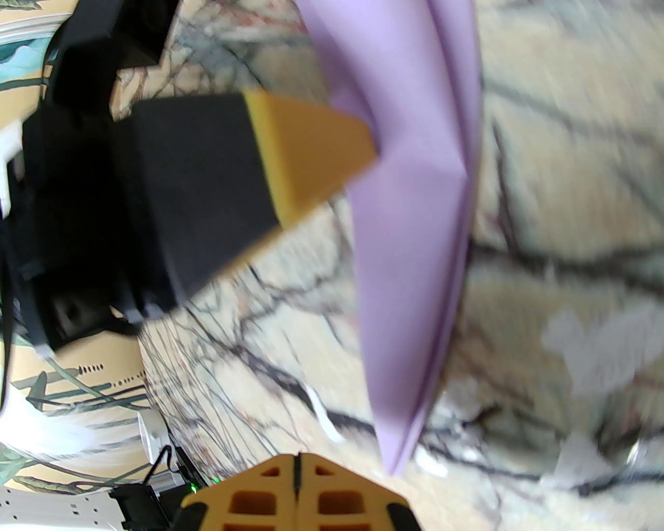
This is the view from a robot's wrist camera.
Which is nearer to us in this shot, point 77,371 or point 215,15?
point 215,15

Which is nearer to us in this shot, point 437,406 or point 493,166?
point 493,166

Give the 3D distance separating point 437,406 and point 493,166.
about 73 millimetres

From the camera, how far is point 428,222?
about 90 millimetres

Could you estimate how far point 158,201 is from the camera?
about 82 millimetres

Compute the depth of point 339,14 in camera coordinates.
about 92 millimetres

